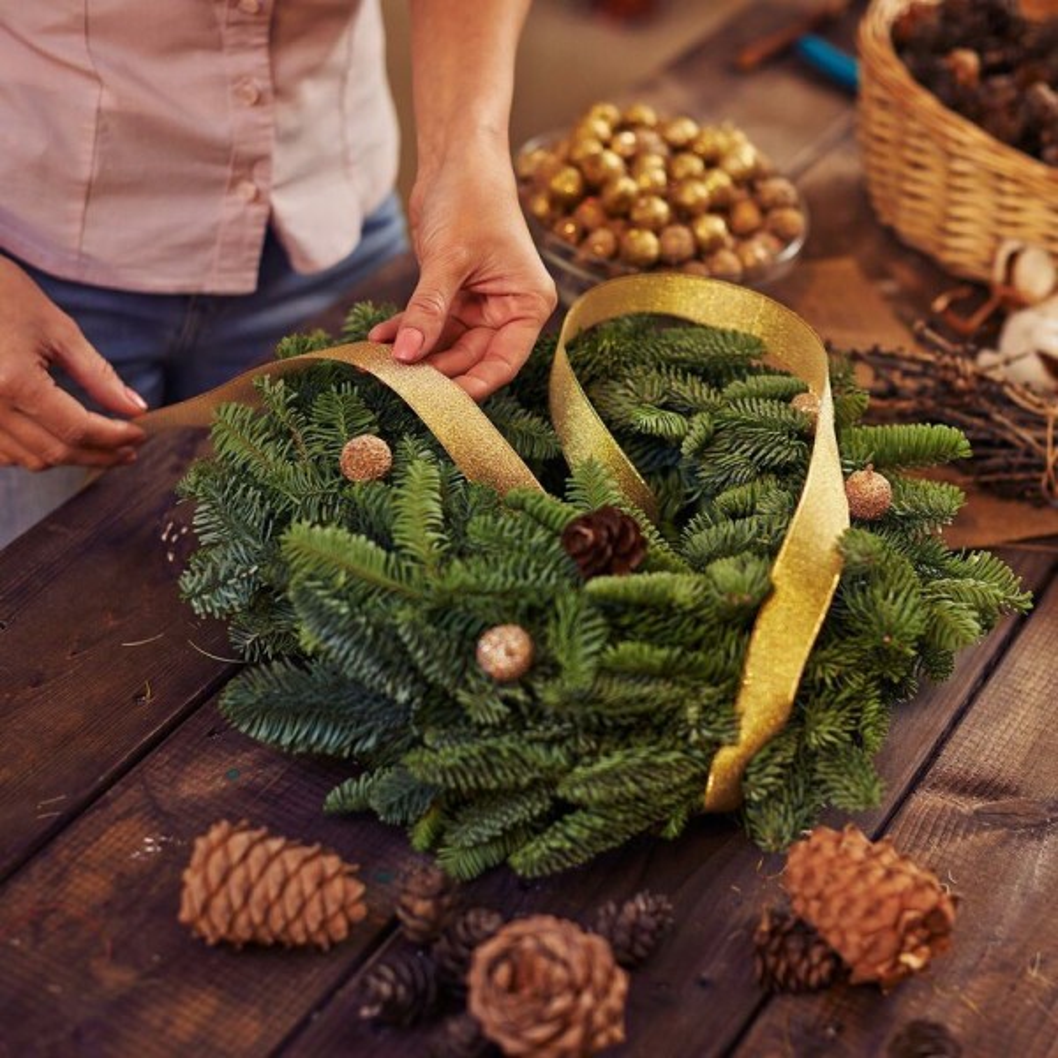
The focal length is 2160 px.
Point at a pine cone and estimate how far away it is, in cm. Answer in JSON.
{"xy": [267, 889], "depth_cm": 94.7}
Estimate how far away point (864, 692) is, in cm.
101.9
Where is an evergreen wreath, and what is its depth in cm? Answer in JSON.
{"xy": [596, 644], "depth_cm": 95.9}
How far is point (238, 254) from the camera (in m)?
1.28
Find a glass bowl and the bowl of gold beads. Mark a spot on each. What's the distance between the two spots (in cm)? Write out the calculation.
Glass bowl: at (600, 270), depth ≈ 131.2 cm
Bowl of gold beads: at (656, 201), depth ≈ 130.8 cm
Difference in the image plane ≈ 5.4 cm
Depth difference = 131.2 - 130.8 = 0.4 cm
Straight-line distance = √(difference in the image plane² + depth difference²) = √(5.4² + 0.4²) = 5.4 cm
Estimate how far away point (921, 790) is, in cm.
103.2
